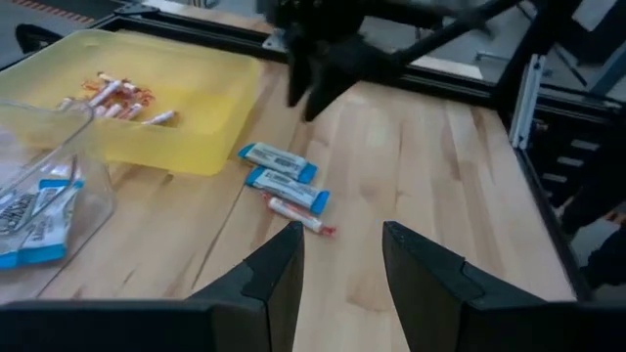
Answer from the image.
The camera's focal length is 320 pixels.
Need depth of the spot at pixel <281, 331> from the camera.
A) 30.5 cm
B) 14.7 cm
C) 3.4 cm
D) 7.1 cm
D)
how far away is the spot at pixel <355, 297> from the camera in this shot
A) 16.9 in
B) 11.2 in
B)
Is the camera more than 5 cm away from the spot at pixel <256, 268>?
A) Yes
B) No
A)
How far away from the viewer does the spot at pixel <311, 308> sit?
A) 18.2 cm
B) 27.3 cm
B)
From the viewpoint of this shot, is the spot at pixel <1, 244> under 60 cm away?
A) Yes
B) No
A)
